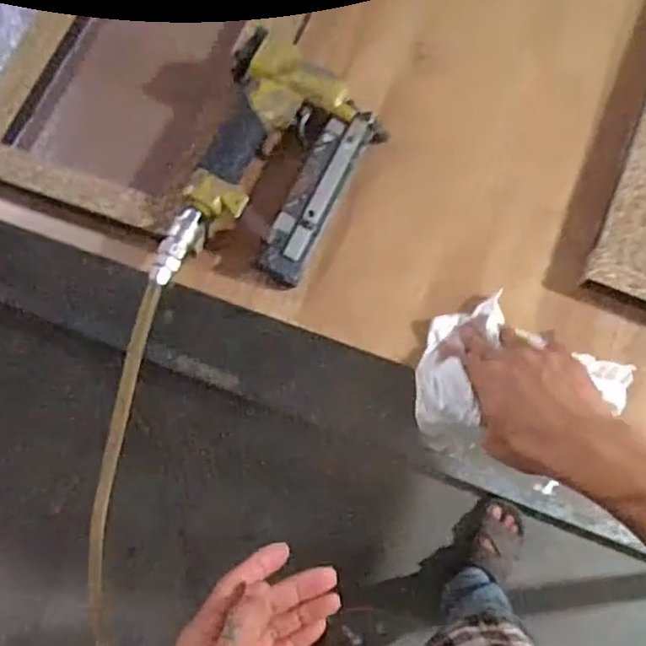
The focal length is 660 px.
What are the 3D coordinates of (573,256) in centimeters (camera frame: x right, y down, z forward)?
(21.4, -5.7, 56.2)

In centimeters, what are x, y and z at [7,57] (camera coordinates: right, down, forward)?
(-28.9, -24.2, 60.2)

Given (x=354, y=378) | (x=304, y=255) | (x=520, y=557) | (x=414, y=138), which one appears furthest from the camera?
(x=354, y=378)

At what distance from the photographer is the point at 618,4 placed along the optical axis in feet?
2.174

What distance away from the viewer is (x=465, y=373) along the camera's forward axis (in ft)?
1.552

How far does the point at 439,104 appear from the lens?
2.089ft

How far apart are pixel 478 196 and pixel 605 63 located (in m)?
0.193

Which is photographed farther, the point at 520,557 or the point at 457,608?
the point at 520,557

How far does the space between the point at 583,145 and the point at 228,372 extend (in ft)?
2.847

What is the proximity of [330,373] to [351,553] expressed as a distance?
35.5 centimetres

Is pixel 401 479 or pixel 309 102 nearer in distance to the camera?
pixel 309 102

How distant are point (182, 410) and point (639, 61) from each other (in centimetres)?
97.0

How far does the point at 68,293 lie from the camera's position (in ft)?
4.654

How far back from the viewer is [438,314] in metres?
0.554

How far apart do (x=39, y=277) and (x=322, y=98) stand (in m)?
1.029

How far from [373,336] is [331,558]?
0.850 metres

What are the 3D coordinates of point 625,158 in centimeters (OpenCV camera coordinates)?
(26.4, -14.3, 57.5)

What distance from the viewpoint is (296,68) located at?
56.7cm

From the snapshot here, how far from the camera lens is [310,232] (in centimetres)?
55.2

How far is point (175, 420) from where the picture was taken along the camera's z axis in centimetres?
128.0

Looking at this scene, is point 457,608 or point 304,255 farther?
point 457,608

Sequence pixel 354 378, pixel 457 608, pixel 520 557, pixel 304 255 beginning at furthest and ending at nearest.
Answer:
pixel 354 378 > pixel 520 557 > pixel 457 608 > pixel 304 255

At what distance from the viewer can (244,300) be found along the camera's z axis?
1.819 feet
